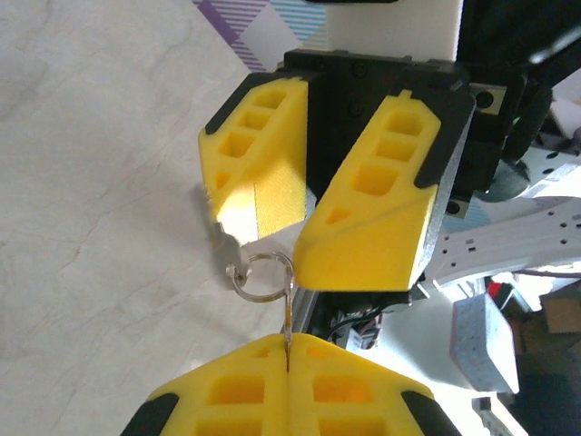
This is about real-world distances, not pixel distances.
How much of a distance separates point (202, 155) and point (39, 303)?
0.864ft

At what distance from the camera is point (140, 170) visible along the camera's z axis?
1.307ft

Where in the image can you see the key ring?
(263, 277)

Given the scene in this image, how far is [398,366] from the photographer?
603 millimetres

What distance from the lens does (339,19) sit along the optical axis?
14.1 cm

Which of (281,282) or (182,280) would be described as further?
(281,282)

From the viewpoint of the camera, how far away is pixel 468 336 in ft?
2.45

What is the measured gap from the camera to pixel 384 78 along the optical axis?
0.13 metres

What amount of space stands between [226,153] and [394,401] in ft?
0.27

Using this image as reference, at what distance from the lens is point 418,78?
0.11 m

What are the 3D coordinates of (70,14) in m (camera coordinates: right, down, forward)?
(-0.252, -0.240, 0.413)

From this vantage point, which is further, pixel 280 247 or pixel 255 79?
pixel 280 247

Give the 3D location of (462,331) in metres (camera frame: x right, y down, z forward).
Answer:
(0.383, 0.242, 0.765)

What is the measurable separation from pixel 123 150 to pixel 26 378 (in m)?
0.23

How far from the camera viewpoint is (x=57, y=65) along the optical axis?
37.7 cm

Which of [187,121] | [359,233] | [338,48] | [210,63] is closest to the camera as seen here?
[359,233]

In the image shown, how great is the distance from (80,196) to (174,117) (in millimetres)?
175

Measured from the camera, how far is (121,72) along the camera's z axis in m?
0.43
